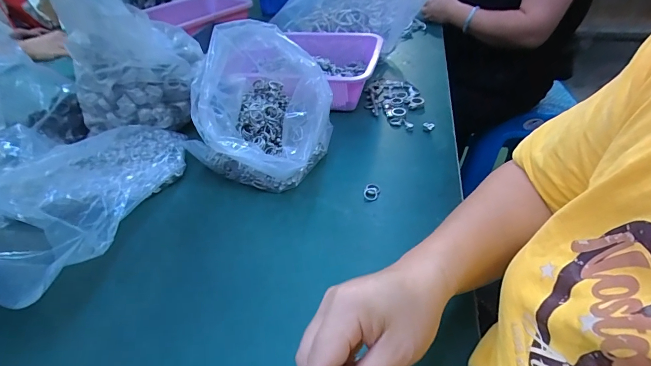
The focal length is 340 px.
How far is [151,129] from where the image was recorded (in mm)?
563

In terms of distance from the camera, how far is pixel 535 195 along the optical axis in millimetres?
298

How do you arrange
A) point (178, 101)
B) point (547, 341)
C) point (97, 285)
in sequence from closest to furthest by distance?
point (547, 341) < point (97, 285) < point (178, 101)

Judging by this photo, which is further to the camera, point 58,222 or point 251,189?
point 251,189

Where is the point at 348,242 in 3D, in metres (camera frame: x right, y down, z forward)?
(0.028, 0.074, 0.418)

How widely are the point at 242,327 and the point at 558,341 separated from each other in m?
0.268

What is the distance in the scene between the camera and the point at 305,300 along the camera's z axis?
14.12 inches

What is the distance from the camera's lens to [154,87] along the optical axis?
0.534 metres

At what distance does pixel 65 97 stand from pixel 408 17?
737 mm

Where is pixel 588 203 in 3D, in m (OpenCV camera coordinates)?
(0.151, 0.012, 0.195)

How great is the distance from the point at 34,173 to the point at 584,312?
1.648 ft

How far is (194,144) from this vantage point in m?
0.545

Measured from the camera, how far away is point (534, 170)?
29.4cm

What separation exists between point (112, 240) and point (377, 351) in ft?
1.137

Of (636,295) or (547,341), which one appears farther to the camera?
(547,341)

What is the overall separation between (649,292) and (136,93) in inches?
24.15

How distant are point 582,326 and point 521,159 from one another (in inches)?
7.00

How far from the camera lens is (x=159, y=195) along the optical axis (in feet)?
1.663

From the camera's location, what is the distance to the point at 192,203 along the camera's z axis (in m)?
0.494

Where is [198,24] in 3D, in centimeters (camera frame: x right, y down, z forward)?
(-29.5, -37.0, 78.9)

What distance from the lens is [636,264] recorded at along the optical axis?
16.4 centimetres

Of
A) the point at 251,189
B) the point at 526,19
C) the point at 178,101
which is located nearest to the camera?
the point at 251,189
